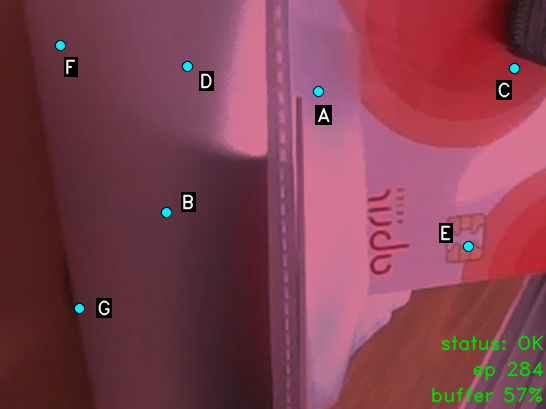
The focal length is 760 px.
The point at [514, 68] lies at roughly 14.7 centimetres from the camera.
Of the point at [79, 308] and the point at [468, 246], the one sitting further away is the point at [468, 246].
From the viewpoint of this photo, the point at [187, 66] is 9.7 centimetres away.
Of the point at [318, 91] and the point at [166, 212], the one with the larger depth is the point at [318, 91].
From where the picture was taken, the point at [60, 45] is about 10.0 centimetres away.
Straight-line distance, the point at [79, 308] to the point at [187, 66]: 4.1 centimetres.
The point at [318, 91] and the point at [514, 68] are 4.3 centimetres apart.
